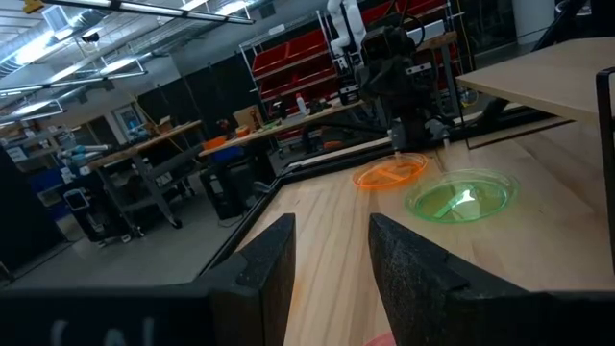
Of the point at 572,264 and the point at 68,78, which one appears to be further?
the point at 68,78

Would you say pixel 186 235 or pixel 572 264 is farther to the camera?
pixel 186 235

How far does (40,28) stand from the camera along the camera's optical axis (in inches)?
157.41

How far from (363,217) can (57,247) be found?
15.850ft

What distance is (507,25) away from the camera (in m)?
3.98

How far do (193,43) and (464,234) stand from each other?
5.17 meters

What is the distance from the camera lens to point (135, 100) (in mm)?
4511

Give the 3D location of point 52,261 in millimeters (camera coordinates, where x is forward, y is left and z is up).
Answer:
(3990, 3336, -1113)

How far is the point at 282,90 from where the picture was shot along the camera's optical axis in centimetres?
372.7

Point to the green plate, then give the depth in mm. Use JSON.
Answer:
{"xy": [461, 196], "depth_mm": 480}

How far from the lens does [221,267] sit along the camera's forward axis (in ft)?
0.22

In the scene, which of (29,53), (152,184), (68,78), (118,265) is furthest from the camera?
(68,78)

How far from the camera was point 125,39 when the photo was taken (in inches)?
179.49

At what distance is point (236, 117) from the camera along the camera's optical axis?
3.47 meters

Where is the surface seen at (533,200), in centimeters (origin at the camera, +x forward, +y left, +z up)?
(41.2, -30.0, -3.2)

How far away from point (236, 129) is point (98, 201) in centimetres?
177.8

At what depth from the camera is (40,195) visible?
4.07 m

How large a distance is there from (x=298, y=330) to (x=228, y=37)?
505.6cm
